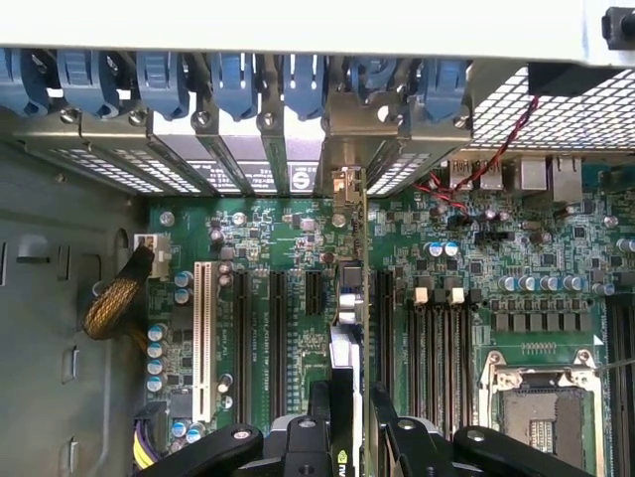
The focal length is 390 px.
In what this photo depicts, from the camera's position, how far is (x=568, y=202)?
0.698 feet

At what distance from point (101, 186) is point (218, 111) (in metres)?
0.098

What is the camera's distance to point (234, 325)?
0.224 metres

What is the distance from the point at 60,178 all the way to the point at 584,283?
283 millimetres

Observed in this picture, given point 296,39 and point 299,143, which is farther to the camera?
point 299,143

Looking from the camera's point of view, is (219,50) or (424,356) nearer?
(219,50)

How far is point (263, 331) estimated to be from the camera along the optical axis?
225mm

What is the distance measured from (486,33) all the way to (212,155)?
0.324 ft

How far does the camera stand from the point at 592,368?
23.4 centimetres

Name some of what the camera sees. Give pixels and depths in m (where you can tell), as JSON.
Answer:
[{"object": "CPU socket", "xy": [541, 409], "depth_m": 0.230}, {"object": "gpu", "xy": [350, 297]}]

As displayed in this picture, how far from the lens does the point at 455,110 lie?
0.379ft

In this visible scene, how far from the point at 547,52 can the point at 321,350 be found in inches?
7.21

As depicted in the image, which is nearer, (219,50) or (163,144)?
(219,50)

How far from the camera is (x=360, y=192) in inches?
6.60

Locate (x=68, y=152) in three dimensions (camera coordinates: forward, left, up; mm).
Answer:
(133, 85, 31)

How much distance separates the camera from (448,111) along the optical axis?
11.6 cm

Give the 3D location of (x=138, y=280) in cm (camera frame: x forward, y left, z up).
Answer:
(16.5, 7.6, -1.6)

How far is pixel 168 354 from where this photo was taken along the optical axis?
8.64 inches
